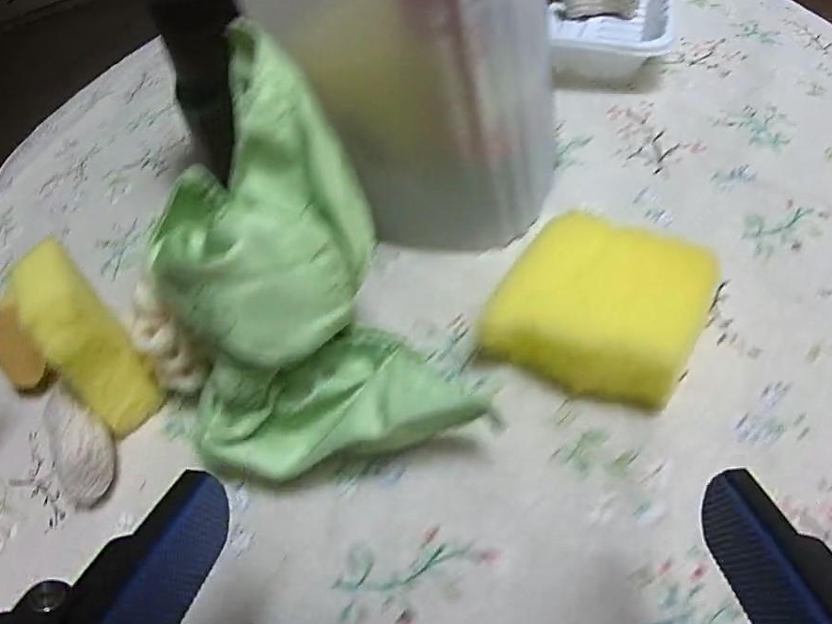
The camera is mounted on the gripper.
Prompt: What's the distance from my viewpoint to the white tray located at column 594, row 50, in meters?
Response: Looks like 0.274 m.

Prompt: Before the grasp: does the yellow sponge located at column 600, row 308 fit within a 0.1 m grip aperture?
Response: yes

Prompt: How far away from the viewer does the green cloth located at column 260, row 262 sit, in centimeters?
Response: Around 14.4 cm.

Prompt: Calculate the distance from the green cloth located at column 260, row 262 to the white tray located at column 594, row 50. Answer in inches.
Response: About 8.5 in apart.

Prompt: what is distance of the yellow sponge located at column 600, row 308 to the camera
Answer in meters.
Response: I'd say 0.174 m.

